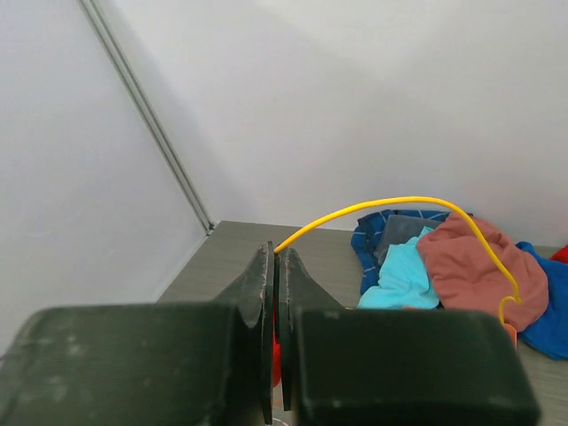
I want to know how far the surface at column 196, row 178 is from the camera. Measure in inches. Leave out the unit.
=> 41.9
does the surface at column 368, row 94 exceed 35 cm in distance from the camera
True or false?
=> true
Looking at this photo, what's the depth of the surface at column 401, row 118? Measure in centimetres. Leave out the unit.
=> 67.6
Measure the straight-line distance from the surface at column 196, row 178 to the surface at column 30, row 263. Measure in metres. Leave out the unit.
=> 0.480
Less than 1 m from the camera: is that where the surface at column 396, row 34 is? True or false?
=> true
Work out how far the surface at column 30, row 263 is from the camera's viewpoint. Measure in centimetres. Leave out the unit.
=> 72.4
